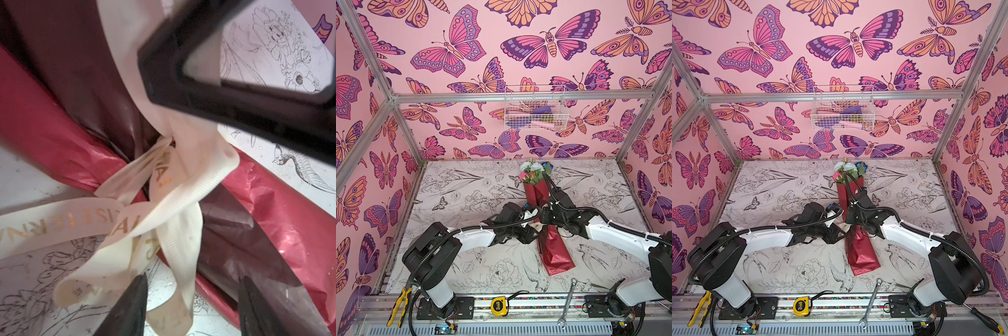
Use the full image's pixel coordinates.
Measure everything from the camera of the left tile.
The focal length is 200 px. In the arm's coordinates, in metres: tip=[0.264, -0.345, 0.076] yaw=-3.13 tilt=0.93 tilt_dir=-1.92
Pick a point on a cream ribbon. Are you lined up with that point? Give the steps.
Cream ribbon: at (174, 197)
Going straight down, the gripper lands at: (185, 288)
Error right in the picture ≈ -0.018 m
Error up in the picture ≈ 0.034 m
Picture right, in the arm's axes = (cos(yaw), sin(yaw)) = (cos(-3.13), sin(-3.13)) = (-1.000, -0.012)
Picture up, in the arm's axes = (-sin(yaw), cos(yaw)) = (0.012, -1.000)
Move = error right · picture right + error up · picture up = -0.018 · (-1.000, -0.012) + 0.034 · (0.012, -1.000) = (0.018, -0.034) m
Goal = tip + move = (0.264, -0.345) + (0.018, -0.034) = (0.282, -0.379) m
Distance to move = √(0.018² + (-0.034)²) = 0.038 m
Lined up (within 0.02 m)? 0.038 ≥ 0.02, so no
